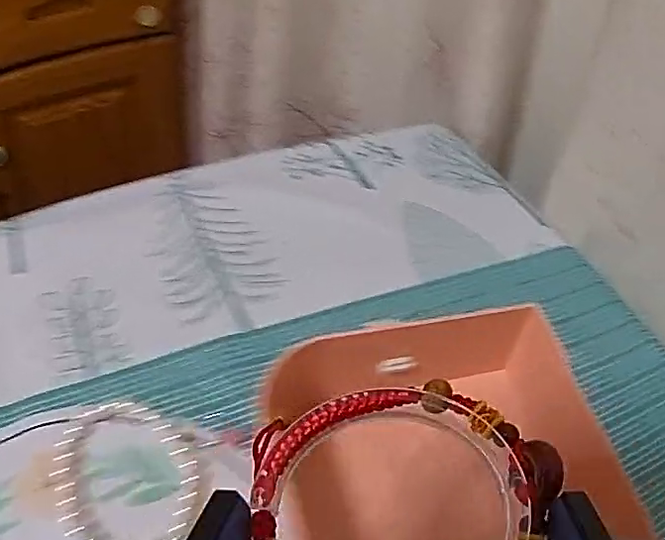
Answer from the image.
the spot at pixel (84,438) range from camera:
10 in
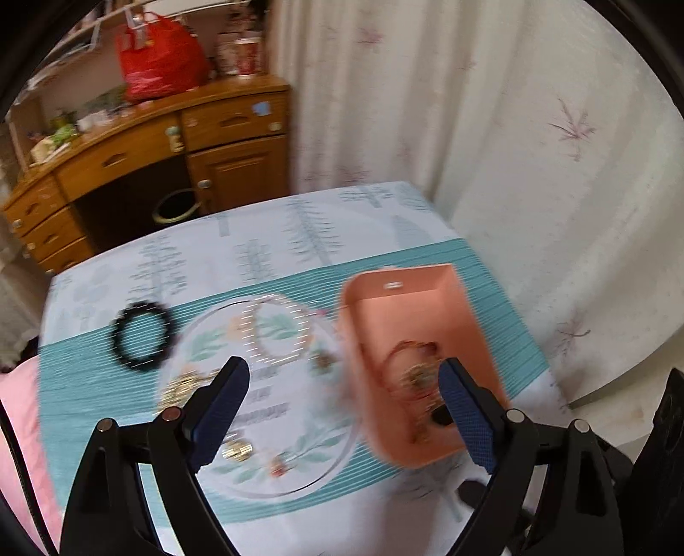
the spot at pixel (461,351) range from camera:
10 in
